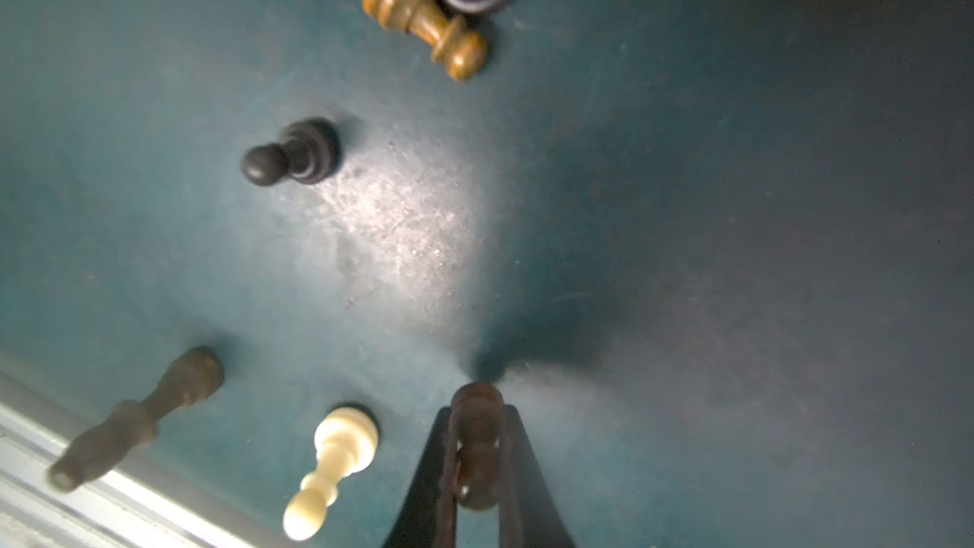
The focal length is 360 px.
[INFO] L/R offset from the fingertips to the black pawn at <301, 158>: left 45 millimetres
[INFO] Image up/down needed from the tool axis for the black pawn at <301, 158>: up
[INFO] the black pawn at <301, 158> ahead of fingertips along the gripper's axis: 31 millimetres
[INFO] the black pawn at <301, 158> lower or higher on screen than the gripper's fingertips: higher
